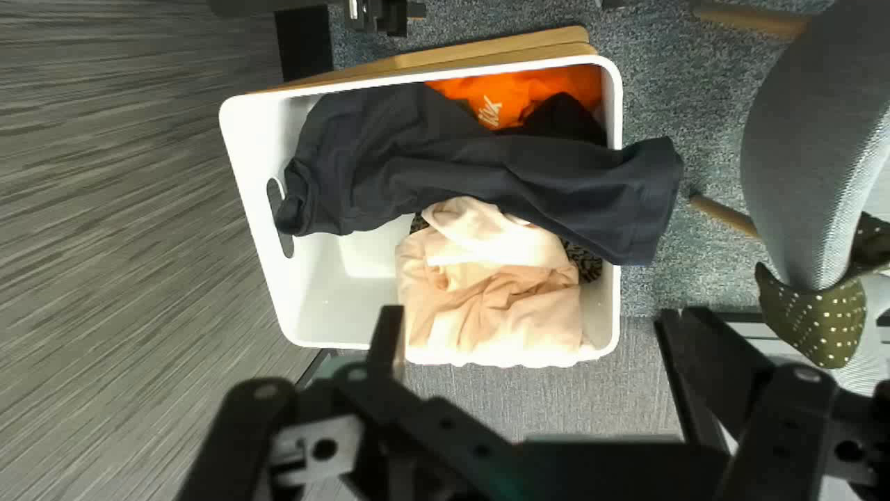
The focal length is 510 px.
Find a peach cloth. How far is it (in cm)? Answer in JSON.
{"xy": [487, 299], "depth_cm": 58.0}
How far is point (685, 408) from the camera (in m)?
1.129
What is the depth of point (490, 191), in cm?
52.7
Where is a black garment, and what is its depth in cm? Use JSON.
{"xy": [451, 163], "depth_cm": 53.9}
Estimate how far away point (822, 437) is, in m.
0.088
